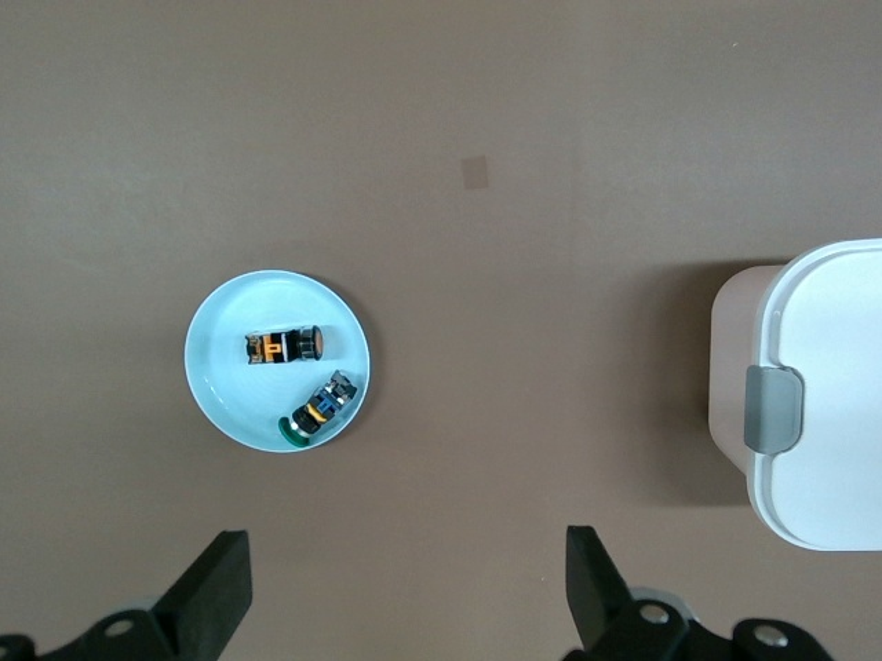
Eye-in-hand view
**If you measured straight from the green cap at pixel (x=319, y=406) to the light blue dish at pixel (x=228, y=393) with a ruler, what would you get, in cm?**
10.7 centimetres.

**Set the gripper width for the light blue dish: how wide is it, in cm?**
18.4 centimetres.

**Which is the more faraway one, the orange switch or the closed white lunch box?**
The orange switch.

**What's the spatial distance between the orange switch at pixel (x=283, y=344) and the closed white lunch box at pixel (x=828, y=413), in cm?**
45.0 centimetres.

